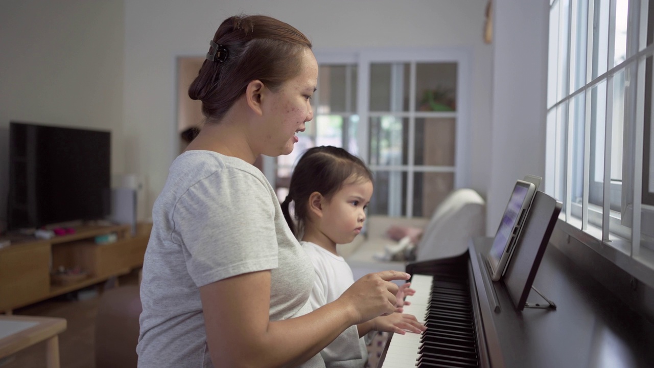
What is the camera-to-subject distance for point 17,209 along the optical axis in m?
3.94

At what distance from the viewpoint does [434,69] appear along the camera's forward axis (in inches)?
191

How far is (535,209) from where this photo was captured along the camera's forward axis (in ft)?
3.44

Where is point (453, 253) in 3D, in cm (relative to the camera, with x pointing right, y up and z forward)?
(81, -44, 323)

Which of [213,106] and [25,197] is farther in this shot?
[25,197]

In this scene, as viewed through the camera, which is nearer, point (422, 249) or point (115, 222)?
point (422, 249)

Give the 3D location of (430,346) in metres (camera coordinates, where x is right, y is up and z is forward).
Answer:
(0.21, -0.34, 1.05)

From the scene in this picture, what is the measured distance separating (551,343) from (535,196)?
411 millimetres

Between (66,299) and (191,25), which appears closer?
(66,299)

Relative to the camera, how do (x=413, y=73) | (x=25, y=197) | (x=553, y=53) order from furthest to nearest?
(x=413, y=73), (x=25, y=197), (x=553, y=53)

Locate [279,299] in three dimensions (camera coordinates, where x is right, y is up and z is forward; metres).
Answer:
(-0.09, -0.21, 0.94)

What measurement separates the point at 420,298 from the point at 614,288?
52 centimetres

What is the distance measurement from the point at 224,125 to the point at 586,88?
104 centimetres

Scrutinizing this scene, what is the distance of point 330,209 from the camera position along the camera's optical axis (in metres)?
1.51

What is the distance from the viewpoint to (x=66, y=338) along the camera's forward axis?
3.31 meters

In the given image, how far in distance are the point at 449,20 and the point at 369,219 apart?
206 cm

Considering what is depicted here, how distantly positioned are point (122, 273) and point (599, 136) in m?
4.37

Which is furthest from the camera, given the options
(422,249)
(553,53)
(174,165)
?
(422,249)

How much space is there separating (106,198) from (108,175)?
0.23 metres

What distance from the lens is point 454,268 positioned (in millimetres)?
1707

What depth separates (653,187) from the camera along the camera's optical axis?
43.6 inches

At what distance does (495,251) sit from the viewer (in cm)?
128

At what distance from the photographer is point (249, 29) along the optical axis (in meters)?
0.91
